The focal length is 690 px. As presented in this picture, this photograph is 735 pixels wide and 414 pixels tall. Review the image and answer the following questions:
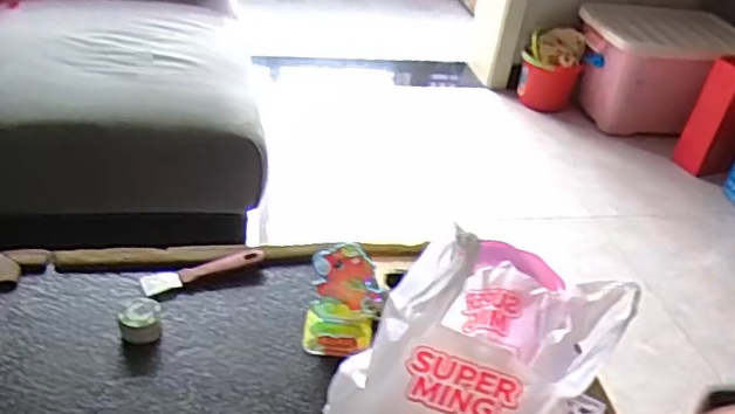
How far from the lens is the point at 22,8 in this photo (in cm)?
151.8

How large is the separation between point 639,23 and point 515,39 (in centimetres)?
42.6

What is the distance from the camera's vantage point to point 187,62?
1.386 metres

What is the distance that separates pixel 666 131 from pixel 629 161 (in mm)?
287

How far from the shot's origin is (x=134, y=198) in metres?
1.278

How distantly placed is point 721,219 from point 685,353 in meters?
0.581

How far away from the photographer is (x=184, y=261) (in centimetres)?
91.9

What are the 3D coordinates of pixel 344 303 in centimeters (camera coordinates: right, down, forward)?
(-2.8, 11.8, 83.8)

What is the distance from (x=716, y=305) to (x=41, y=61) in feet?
5.152

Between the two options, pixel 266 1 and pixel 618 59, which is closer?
pixel 618 59

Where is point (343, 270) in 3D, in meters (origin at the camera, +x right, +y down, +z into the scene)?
(-0.028, 0.075, 0.808)

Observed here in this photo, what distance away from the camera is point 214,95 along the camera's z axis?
1.314m

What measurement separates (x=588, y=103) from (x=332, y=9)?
1.097m

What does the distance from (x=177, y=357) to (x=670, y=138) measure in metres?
2.026

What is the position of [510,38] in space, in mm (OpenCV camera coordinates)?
(519, -613, 2494)

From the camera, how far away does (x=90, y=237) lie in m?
1.315

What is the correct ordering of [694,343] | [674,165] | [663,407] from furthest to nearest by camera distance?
[674,165] > [694,343] > [663,407]

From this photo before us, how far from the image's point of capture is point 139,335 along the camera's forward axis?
2.589ft

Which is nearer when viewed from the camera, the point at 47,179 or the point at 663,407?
the point at 47,179

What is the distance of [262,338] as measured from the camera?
821 millimetres

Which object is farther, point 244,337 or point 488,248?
point 488,248

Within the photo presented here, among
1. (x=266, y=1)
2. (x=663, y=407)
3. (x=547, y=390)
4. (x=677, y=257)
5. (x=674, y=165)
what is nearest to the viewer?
(x=547, y=390)

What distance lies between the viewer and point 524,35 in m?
2.456
